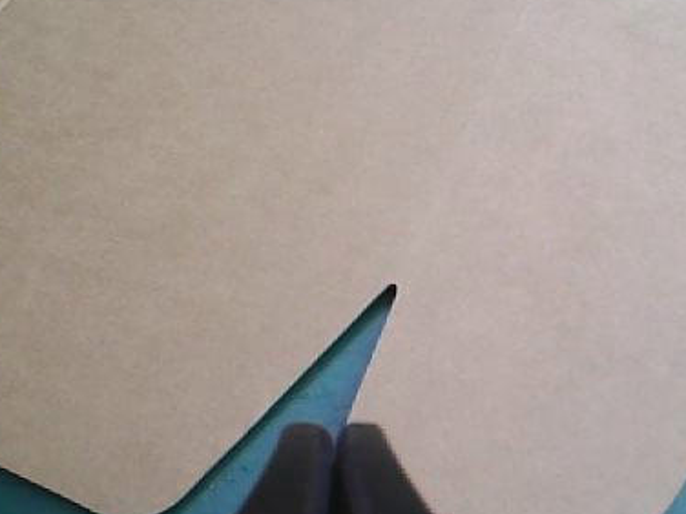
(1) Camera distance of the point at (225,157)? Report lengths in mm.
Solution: About 294 millimetres.
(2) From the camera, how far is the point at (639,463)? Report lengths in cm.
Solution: About 24.6 centimetres.
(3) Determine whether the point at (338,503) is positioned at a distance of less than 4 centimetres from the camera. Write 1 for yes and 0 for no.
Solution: 0
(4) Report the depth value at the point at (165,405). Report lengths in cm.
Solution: About 25.6 centimetres.
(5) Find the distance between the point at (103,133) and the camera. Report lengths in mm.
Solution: About 296 millimetres.
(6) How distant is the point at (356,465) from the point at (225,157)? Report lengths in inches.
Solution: About 7.9 inches.
